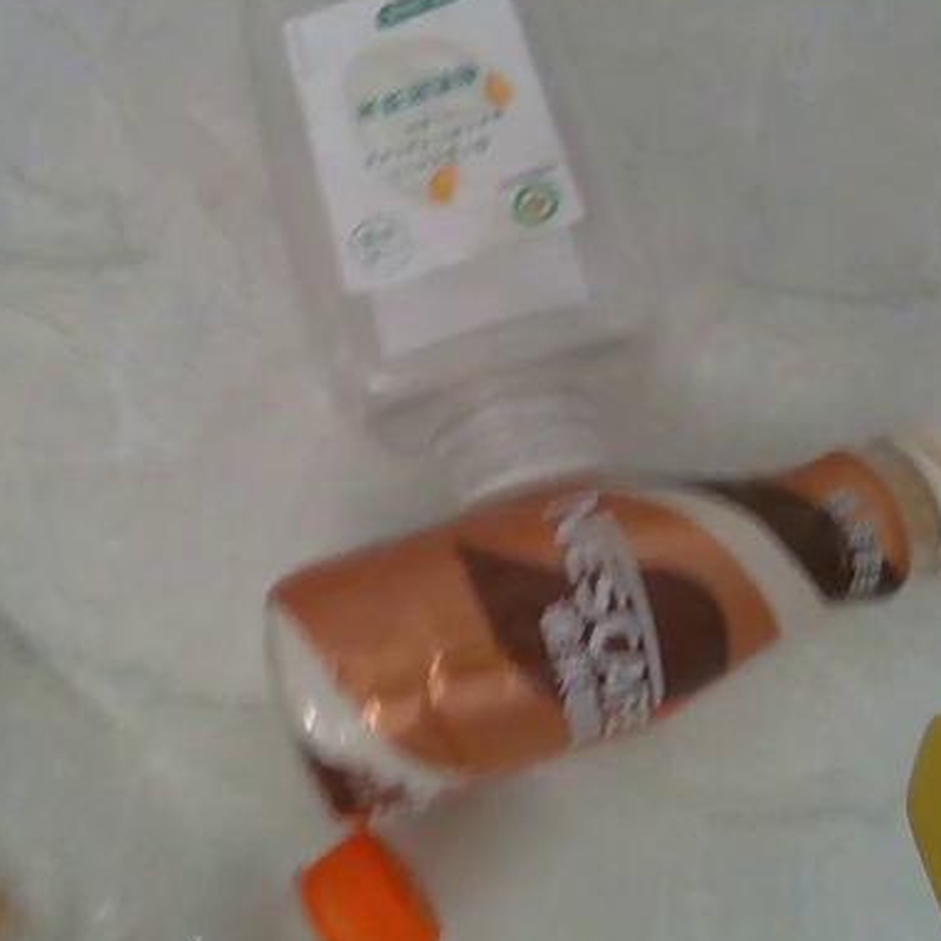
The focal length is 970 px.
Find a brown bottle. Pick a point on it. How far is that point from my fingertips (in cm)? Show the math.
Where the fingertips would meet: pixel (423, 771), depth ≈ 9.3 cm
Brown bottle: pixel (593, 635), depth ≈ 19.2 cm
Ahead = object depth − fingertip depth = 19.2 − 9.3 = 9.9 cm
Right of the fingertips ≈ 3.5 cm
Down from the fingertips ≈ 1.1 cm
Straight-line distance = √(ahead² + right² + down²) = √(9.9² + 3.5² + 1.1²) = 10.6 cm
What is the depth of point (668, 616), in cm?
19.5
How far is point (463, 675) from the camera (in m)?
0.193
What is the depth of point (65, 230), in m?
0.323
